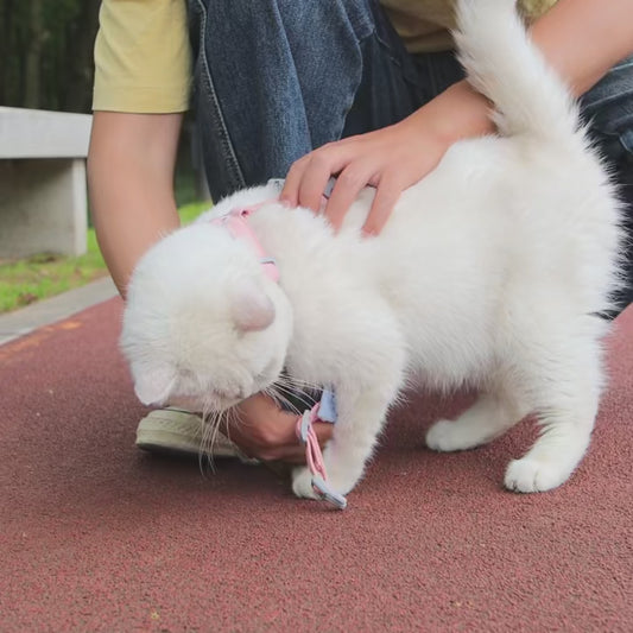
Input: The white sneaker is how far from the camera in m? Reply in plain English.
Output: Its depth is about 1.02 m.
